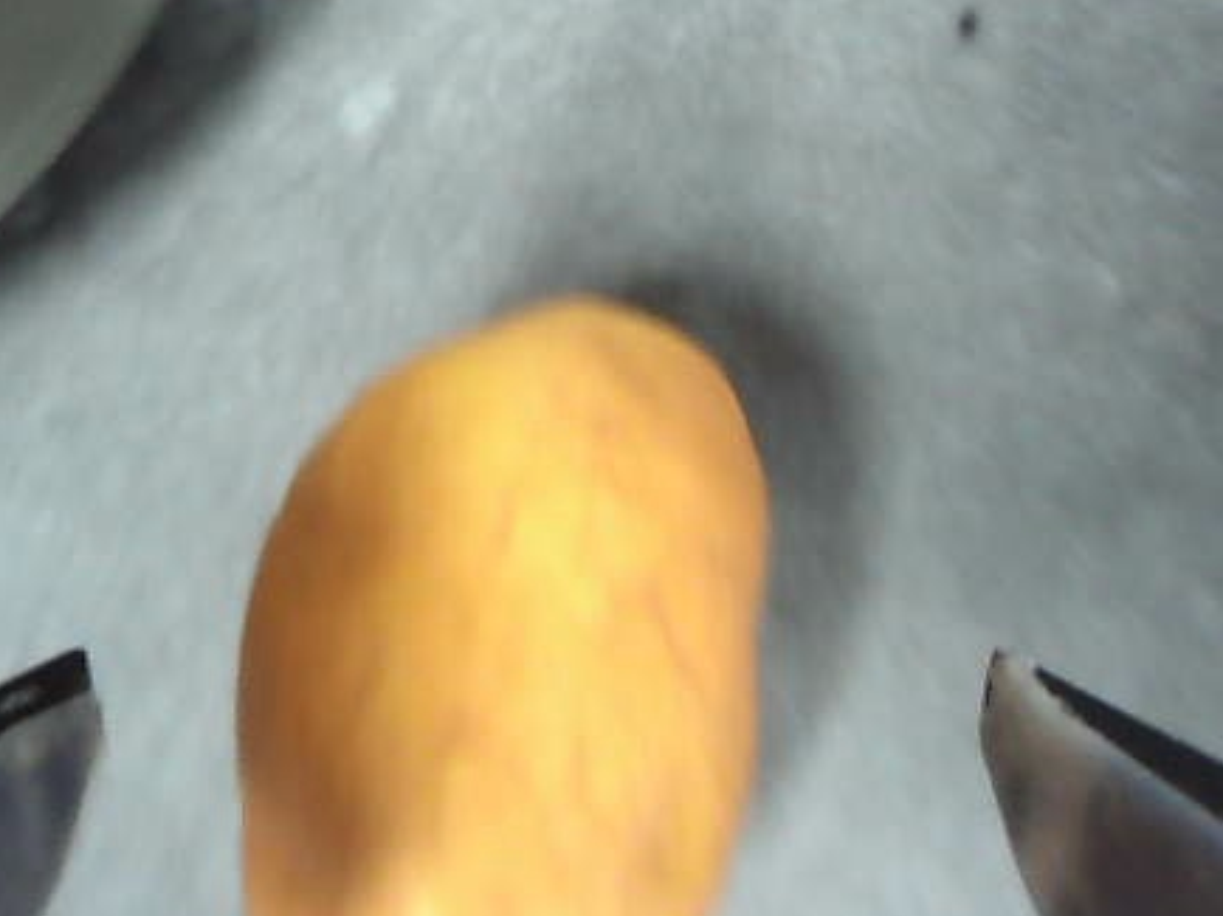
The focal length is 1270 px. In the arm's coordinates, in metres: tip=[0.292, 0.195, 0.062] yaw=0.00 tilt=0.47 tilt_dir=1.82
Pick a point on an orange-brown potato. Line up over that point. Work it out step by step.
Orange-brown potato: pixel (497, 703)
Going straight down, the gripper lands at: (545, 684)
Gap right in the picture ≈ -0.003 m
Gap up in the picture ≈ 0.000 m
Picture right, in the arm's axes = (cos(yaw), sin(yaw)) = (cos(0.00), sin(0.00)) = (1.000, 0.000)
Picture up, in the arm's axes = (-sin(yaw), cos(yaw)) = (0.000, 1.000)
Move = gap right × picture right + gap up × picture up = -0.003 × (1.000, 0.000) + 0.000 × (0.000, 1.000) = (-0.003, 0.000) m
Goal = tip + move = (0.292, 0.195) + (-0.003, 0.000) = (0.289, 0.195) m
Length of the move = √((-0.003)² + 0.000²) = 0.003 m
Lined up already (within 0.02 m)? 0.003 < 0.02, so yes
